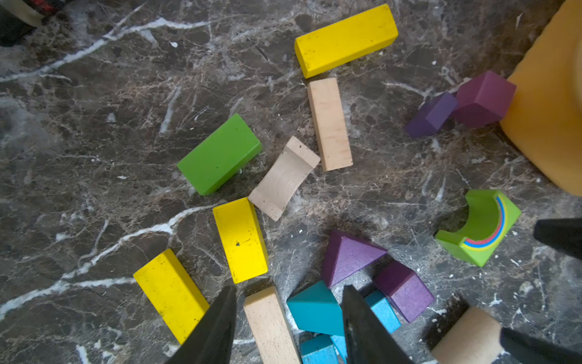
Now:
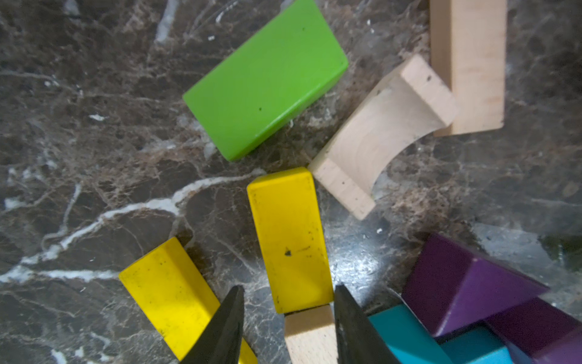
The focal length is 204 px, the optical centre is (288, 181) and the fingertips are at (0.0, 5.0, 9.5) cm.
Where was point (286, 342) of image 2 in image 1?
[244, 309]
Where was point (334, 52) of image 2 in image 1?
[252, 138]
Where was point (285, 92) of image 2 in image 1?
[229, 158]
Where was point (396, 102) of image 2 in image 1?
[291, 157]
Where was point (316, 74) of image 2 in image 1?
[244, 149]
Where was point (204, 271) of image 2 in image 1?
[189, 270]
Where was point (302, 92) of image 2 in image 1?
[238, 158]
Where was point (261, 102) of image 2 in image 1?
[217, 164]
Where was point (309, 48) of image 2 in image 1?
[239, 137]
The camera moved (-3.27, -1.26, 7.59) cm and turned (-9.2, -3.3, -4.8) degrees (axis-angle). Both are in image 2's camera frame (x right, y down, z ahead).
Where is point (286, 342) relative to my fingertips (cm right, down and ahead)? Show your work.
Same point in image 1: (244, 309)
Lens distortion: small
Corrected for the turn = (244, 309) rotated by (9.2, 3.3, 4.8) degrees = (251, 263)
Parallax in y = 263 − 342 = -79 px
Pixels from centre = 263 − 181 = 82 px
Depth = (focal length × move down − pixels from centre × move ahead) ÷ parallax = (204 × (-1.26) − 82 × 7.59) ÷ (-79) = (-257.04 − 622.38) ÷ (-79) = -879.42 ÷ (-79) = 11.1 cm
Right of the camera ≈ -0.1 cm
Down from the camera ≈ 8.2 cm
Offset = (right, down, depth) − fingertips = (-0.1, 8.2, 11.1) − (0.0, 5.0, 9.5) = (-0.1, 3.2, 1.6) cm
If I closed now, would that point be between the fingertips? no
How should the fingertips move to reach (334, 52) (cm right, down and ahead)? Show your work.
Same point in image 1: (252, 138)
Lens distortion: small
Corrected for the turn = (252, 138) rotated by (9.2, 3.3, 4.8) degrees = (268, 100)
Parallax in x = 268 − 334 = -66 px
Pixels from centre = 268 − 288 = -20 px
Depth = (focal length × move right − pixels from centre × move ahead) ÷ parallax = (204 × (-3.27) − (-20) × 7.59) ÷ (-66) = (-667.08 − (-151.8)) ÷ (-66) = -515.28 ÷ (-66) = 7.8 cm
Right of the camera ≈ 1.8 cm
Down from the camera ≈ -4.6 cm
Offset = (right, down, depth) − fingertips = (1.8, -4.6, 7.8) − (0.0, 5.0, 9.5) = (1.8, -9.6, -1.7) cm
If I closed now, would that point be between the fingertips? no
